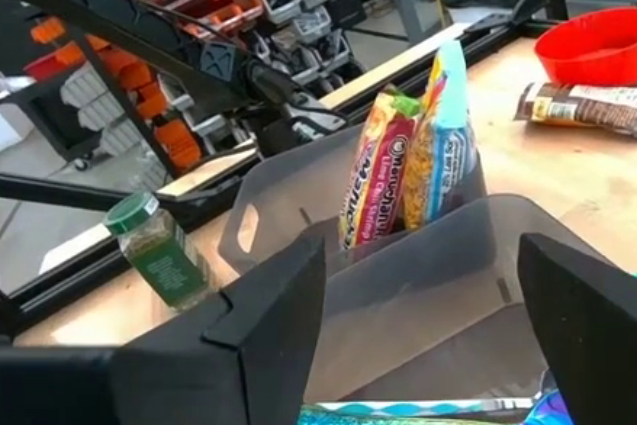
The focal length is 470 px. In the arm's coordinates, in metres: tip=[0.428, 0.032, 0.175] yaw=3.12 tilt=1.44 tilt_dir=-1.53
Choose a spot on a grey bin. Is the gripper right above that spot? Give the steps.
Grey bin: at (388, 256)
Going straight down, the gripper lands: below the picture
Gap right in the picture ≈ -0.045 m
Gap up in the picture ≈ 0.122 m
Picture right, in the arm's axes = (cos(yaw), sin(yaw)) = (cos(3.12), sin(3.12)) = (-1.000, 0.022)
Picture up, in the arm's axes = (-sin(yaw), cos(yaw)) = (-0.022, -1.000)
Move = gap right · picture right + gap up · picture up = -0.045 · (-1.000, 0.022) + 0.122 · (-0.022, -1.000) = (0.042, -0.123) m
New position = tip + move = (0.428, 0.032) + (0.042, -0.123) = (0.470, -0.091) m
Length of the move = √(0.042² + (-0.123)²) = 0.130 m
Lined up (within 0.02 m)? 0.130 ≥ 0.02, so no
